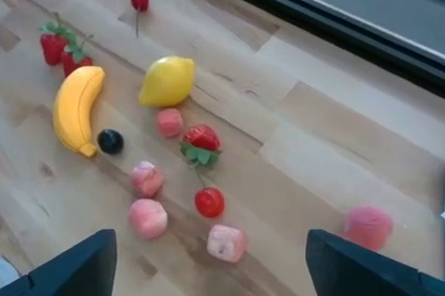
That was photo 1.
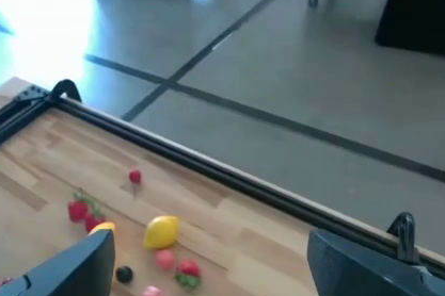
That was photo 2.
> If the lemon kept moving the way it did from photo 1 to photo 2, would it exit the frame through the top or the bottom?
the bottom
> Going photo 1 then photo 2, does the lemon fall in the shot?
yes
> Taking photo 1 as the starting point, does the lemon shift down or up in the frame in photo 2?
down
